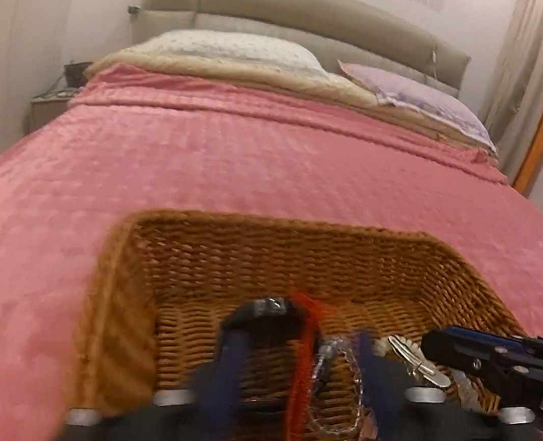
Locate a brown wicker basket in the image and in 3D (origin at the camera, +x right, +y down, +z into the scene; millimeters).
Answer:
[281,248], at (7, 20, 228)

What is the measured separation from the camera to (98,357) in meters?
0.107

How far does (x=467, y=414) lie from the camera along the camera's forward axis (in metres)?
0.060

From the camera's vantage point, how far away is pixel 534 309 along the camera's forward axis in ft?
1.006

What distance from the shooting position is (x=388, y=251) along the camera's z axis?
9.88 inches

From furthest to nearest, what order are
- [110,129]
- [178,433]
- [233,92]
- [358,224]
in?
[233,92]
[110,129]
[358,224]
[178,433]

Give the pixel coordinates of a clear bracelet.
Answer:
(342,401)

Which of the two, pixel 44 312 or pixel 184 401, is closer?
pixel 184 401

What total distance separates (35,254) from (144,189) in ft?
0.515

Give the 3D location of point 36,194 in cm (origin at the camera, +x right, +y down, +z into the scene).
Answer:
(-28.5, -4.2, 30.4)

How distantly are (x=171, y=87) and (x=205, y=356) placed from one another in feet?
2.833

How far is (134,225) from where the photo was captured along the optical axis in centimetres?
18.9

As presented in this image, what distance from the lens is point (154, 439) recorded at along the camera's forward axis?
56 millimetres

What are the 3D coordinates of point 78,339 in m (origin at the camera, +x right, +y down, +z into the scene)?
(-0.084, 0.047, 0.109)

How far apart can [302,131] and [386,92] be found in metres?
0.514

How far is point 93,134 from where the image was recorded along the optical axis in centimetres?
50.0

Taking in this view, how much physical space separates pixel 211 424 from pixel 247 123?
0.716 meters

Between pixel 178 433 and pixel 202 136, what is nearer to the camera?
pixel 178 433

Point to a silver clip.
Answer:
(419, 363)

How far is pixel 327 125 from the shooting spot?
33.75 inches

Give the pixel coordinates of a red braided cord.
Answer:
(299, 381)
